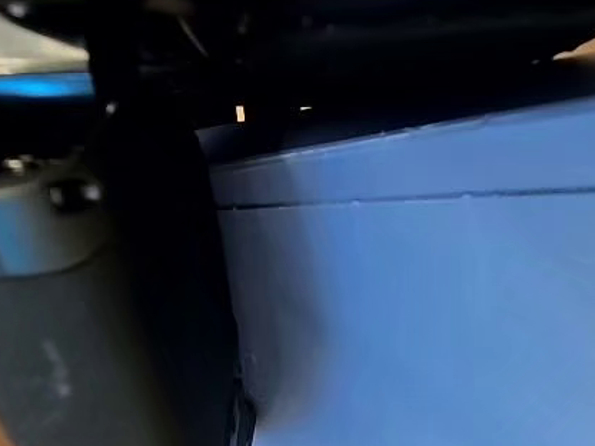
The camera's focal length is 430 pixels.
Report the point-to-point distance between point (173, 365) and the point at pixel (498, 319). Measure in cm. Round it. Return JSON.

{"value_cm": 4}

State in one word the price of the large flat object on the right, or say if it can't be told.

Unknown

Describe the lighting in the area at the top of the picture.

very dark, mostly in shadow

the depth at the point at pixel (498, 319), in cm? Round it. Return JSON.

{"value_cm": 5}

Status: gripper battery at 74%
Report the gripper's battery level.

74%

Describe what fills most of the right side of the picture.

a smooth blue panel-like surface

